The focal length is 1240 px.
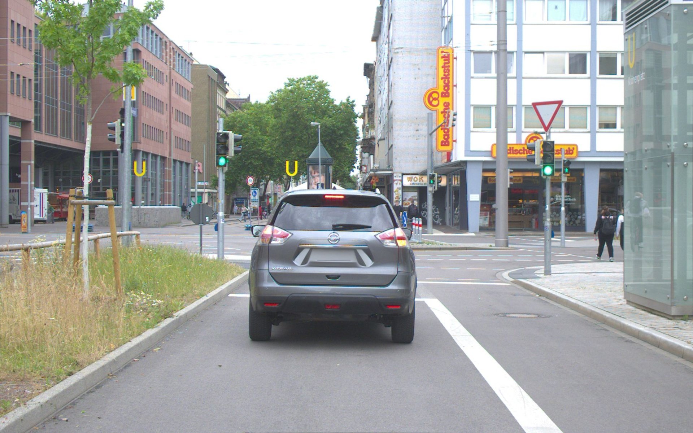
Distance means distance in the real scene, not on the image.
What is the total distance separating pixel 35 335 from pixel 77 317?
3.03ft

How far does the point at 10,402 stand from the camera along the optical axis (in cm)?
891

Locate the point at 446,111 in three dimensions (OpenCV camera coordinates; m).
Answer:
(5.53, -5.40, 66.96)

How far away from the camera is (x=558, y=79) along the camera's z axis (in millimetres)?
64646

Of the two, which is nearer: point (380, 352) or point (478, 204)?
point (380, 352)

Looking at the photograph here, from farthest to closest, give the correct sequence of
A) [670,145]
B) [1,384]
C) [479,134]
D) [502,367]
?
[479,134] → [670,145] → [502,367] → [1,384]

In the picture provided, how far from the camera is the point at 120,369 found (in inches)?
429

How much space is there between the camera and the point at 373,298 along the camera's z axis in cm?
1243

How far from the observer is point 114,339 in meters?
11.8

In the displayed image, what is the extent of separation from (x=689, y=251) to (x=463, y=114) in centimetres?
4500

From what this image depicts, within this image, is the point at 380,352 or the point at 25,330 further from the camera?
the point at 380,352

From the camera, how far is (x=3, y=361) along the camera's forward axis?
33.7ft

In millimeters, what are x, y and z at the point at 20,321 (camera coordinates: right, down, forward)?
(-3016, 1015, 11529)

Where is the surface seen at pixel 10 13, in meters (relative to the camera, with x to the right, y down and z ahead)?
(-20.19, -11.98, 74.91)

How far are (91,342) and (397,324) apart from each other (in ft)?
11.0

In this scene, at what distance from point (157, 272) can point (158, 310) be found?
3292 mm

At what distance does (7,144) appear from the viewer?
238ft

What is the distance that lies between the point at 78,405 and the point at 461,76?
58935 millimetres

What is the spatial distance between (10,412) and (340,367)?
4.29m

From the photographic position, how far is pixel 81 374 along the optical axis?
10339mm

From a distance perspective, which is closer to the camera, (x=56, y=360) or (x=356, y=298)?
(x=56, y=360)

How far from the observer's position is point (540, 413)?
9351mm

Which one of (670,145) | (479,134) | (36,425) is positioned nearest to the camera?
(36,425)
